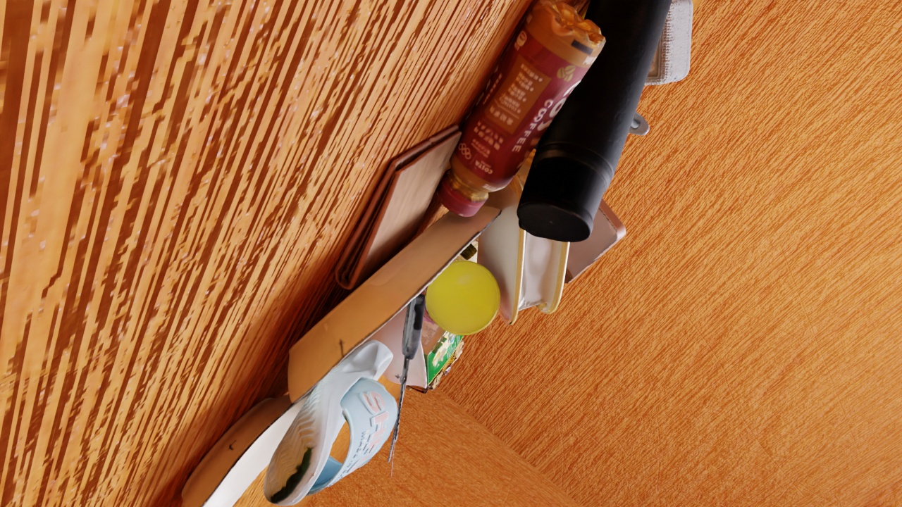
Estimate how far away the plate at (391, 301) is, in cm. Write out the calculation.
Edges: (287, 379), (486, 206)
Physical size across the line of sight ~ 22.7 cm
Apparent size = sqrt((486 - 287)**2 + (379 - 206)**2) = 264 px
Focal length ~ 650 px
Depth = focal length * physical size / apparent size = 650 * 22.7 / 264 = 55.9 cm
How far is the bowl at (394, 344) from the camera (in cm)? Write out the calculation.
Edges: (398, 313), (424, 387)
Physical size across the line of sight ~ 9.4 cm
Apparent size = sqrt((424 - 398)**2 + (387 - 313)**2) = 78 px
Depth = focal length * physical size / apparent size = 650 * 9.4 / 78 = 78.3 cm
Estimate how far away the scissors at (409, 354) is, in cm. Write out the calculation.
Edges: (418, 295), (391, 474)
Physical size across the line of sight ~ 16.9 cm
Apparent size = sqrt((418 - 391)**2 + (474 - 295)**2) = 181 px
Depth = focal length * physical size / apparent size = 650 * 16.9 / 181 = 60.7 cm
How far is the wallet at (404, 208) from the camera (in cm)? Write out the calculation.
Edges: (441, 131), (359, 284)
Physical size across the line of sight ~ 13.0 cm
Apparent size = sqrt((441 - 359)**2 + (284 - 131)**2) = 174 px
Depth = focal length * physical size / apparent size = 650 * 13.0 / 174 = 48.6 cm
